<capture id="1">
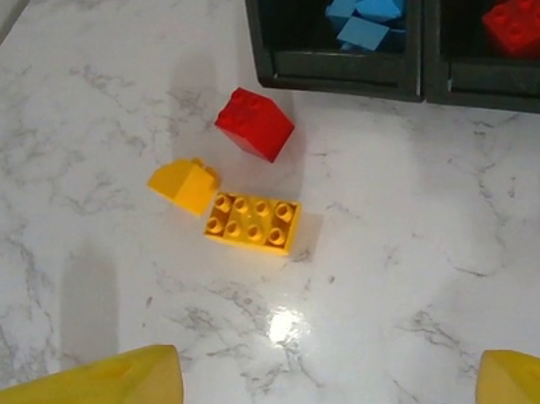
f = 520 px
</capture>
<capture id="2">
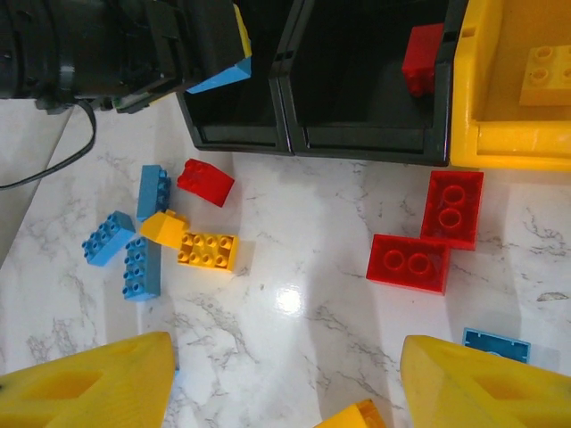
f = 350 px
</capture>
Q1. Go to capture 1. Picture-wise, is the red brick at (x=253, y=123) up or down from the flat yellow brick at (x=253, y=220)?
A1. Up

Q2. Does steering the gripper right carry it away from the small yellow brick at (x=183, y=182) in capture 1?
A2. Yes

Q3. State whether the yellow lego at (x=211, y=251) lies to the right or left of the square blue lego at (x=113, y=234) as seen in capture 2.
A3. Right

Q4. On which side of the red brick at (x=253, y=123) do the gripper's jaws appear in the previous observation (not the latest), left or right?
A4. Right

